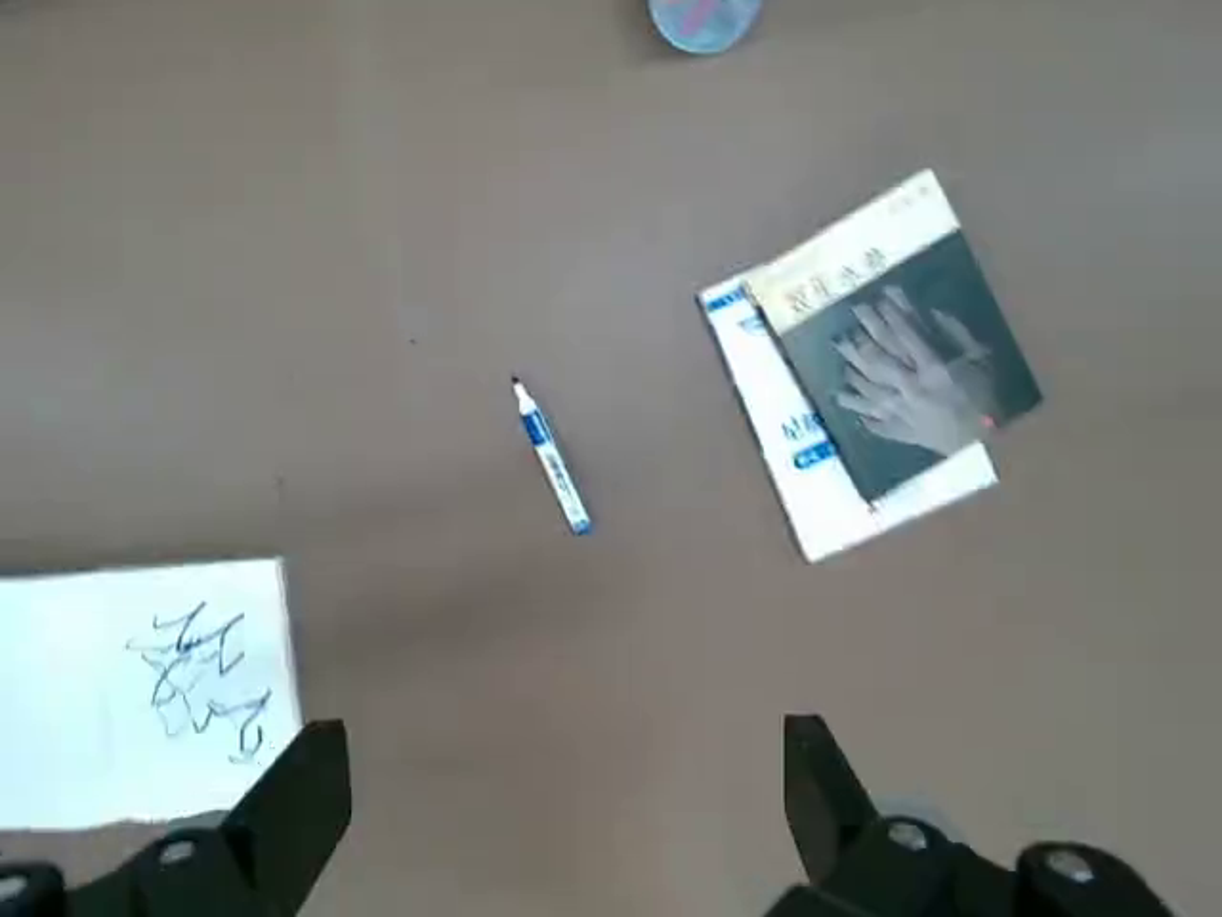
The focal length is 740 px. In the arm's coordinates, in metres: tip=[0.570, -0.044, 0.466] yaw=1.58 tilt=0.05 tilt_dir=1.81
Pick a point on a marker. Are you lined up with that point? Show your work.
Marker: pixel (531, 419)
Where the gripper would land: (577, 471)
Offset right in the image ≈ -0.036 m
Offset up in the image ≈ 0.043 m
Image right, in the arm's axes = (cos(yaw), sin(yaw)) = (cos(1.58), sin(1.58)) = (-0.009, 1.000)
Image up, in the arm's axes = (-sin(yaw), cos(yaw)) = (-1.000, -0.009)
Move = offset right · image right + offset up · image up = -0.036 · (-0.009, 1.000) + 0.043 · (-1.000, -0.009) = (-0.043, -0.036) m
New position = tip + move = (0.570, -0.044) + (-0.043, -0.036) = (0.527, -0.080) m
Distance to move = √((-0.043)² + (-0.036)²) = 0.056 m
Lined up (within 0.02 m)? 0.056 ≥ 0.02, so no
